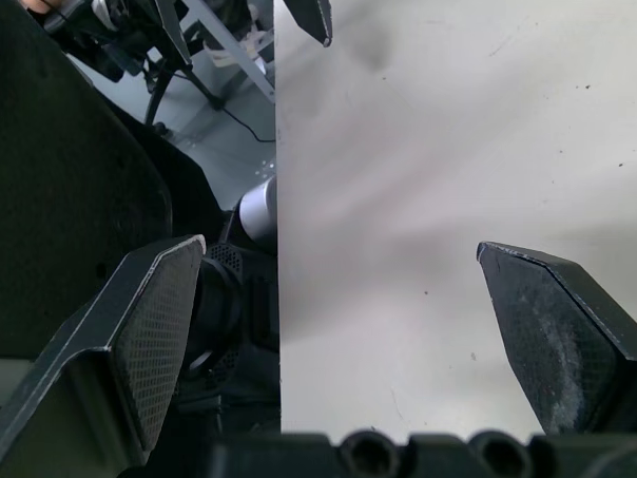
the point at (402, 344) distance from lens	15.2 centimetres
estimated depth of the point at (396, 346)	15.3 centimetres
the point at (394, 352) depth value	15.3 centimetres
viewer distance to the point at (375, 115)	20.3 centimetres
